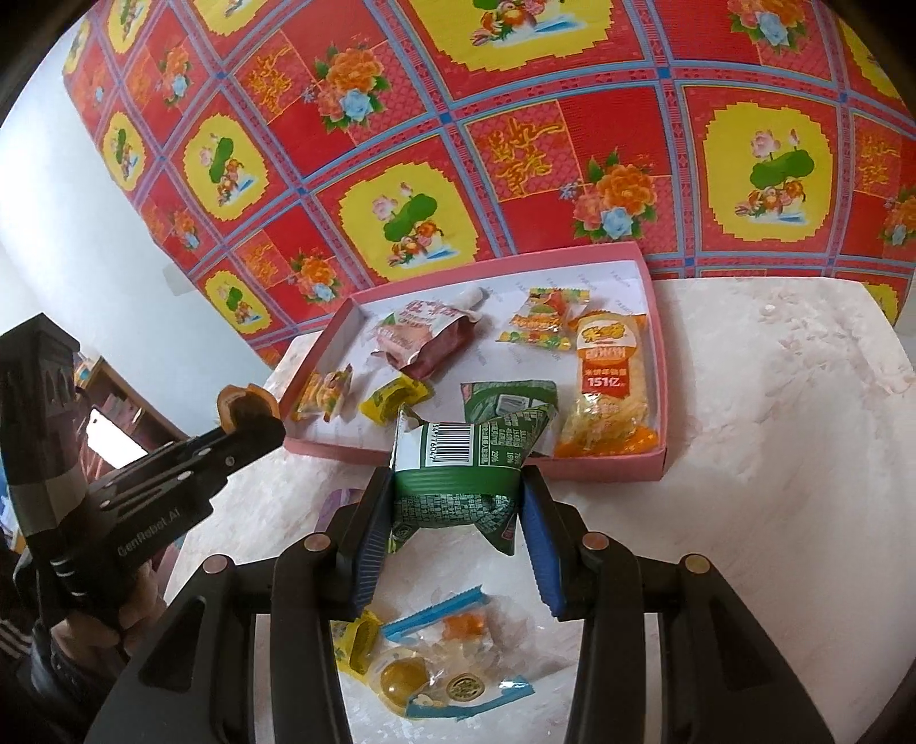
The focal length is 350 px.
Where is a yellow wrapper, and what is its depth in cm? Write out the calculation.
Pixel: (383, 404)
Endpoints: (366, 416), (421, 381)
Span in the image = √((421 - 366)² + (416 - 381)²) = 65 px
Physical span ≈ 4.7 cm
Distance = focal length · physical span / span in the image = 350 · 4.7 / 65 = 25.3 cm
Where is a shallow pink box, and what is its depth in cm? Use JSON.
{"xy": [612, 269], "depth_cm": 24.3}
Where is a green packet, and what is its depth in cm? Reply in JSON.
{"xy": [456, 474], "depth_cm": 10.5}
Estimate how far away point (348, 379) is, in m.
0.28
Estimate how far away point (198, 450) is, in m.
0.15
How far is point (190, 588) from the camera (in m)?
0.05
